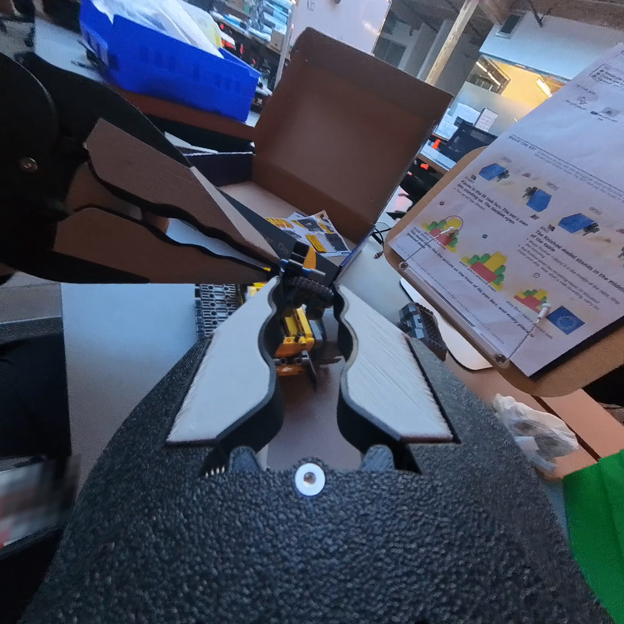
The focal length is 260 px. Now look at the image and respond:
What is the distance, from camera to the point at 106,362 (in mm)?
240

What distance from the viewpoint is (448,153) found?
2.381 meters

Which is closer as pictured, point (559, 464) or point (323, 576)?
point (323, 576)

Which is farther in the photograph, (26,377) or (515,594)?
(26,377)

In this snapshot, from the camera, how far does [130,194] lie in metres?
0.122

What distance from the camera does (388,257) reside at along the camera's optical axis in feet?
1.522

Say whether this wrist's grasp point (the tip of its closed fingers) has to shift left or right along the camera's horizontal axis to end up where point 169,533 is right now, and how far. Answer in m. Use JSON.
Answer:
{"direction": "left", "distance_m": 0.024}

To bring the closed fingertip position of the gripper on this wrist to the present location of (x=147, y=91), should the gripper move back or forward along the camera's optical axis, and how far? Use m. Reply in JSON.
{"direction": "forward", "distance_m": 0.366}

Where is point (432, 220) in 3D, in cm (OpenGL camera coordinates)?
(19.9, 15.2, -43.2)

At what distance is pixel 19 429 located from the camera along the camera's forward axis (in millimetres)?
262

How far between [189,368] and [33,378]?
36.1 cm

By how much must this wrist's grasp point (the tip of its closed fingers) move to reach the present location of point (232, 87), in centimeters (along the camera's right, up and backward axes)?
(-17.7, 48.7, -43.1)

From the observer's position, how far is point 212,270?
13.6 centimetres

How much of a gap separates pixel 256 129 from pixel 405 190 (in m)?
1.867

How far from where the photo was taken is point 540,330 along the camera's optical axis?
34.4cm

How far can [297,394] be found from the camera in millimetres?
288

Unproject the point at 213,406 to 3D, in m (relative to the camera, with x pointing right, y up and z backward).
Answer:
(-0.026, -0.025, -0.070)

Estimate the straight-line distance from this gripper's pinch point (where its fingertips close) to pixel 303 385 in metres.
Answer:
0.176

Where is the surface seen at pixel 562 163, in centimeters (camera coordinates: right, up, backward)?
(34.5, 20.4, -36.0)

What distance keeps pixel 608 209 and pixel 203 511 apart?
0.510m

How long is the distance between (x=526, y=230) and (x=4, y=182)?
50.3 centimetres

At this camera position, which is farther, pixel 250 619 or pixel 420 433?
pixel 420 433

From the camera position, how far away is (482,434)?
0.211 feet

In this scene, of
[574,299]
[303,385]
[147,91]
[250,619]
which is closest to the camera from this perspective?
[250,619]

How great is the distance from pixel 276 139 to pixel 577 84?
507 mm

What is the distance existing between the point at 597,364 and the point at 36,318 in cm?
144.0

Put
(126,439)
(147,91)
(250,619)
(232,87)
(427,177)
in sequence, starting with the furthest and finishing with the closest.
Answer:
(427,177), (232,87), (147,91), (126,439), (250,619)
